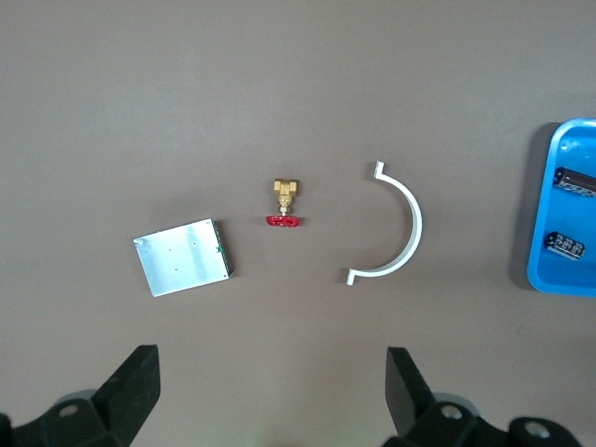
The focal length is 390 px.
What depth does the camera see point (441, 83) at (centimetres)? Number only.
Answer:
57.9
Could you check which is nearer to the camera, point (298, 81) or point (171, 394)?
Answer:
point (298, 81)
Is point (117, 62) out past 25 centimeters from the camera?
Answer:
Yep
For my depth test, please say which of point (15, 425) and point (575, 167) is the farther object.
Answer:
point (15, 425)
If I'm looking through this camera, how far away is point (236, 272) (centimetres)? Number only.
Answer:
64.2
